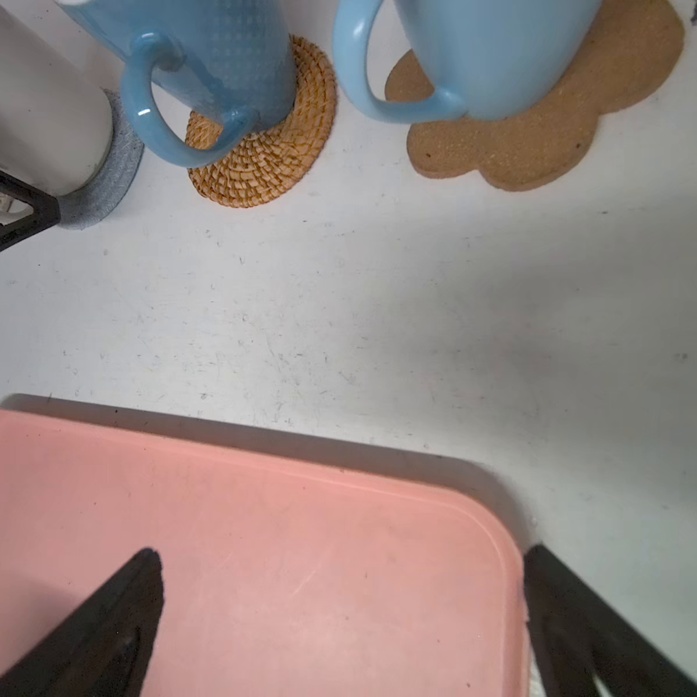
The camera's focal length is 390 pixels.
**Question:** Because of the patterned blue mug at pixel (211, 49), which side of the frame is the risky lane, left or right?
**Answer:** left

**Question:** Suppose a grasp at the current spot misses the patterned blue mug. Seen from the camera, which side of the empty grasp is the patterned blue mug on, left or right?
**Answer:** left

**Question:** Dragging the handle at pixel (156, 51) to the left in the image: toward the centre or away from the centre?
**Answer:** away from the centre

